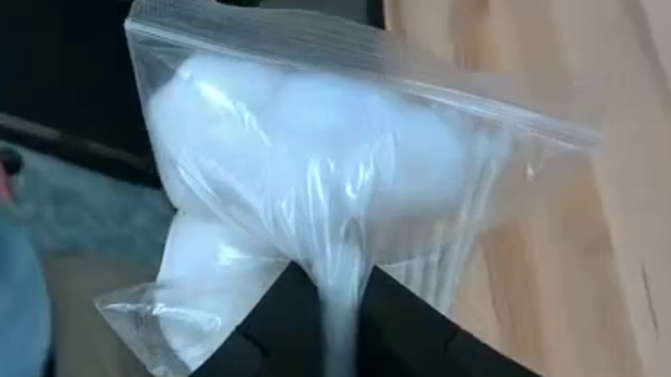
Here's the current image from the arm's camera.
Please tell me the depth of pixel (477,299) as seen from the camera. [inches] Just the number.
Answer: 14.5
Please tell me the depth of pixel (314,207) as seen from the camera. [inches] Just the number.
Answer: 4.1
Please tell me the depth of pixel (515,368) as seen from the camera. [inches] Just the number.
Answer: 2.7
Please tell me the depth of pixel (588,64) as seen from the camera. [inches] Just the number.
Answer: 14.2
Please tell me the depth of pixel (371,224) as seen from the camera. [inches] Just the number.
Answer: 4.1
